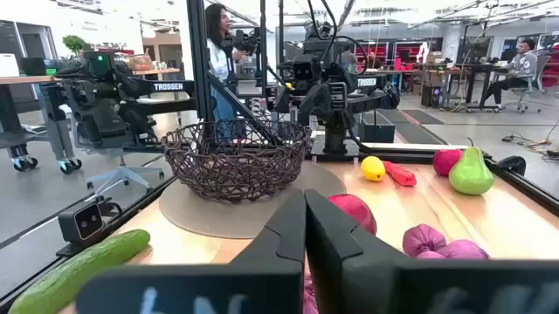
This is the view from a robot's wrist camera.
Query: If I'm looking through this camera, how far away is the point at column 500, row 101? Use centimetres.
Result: 569.4 cm
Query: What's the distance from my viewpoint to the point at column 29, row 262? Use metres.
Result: 1.742 m
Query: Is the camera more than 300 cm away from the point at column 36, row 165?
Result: Yes
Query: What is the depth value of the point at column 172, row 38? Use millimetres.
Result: 5401 mm
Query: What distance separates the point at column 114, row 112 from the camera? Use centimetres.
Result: 85.6 cm
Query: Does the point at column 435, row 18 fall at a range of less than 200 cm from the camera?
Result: No
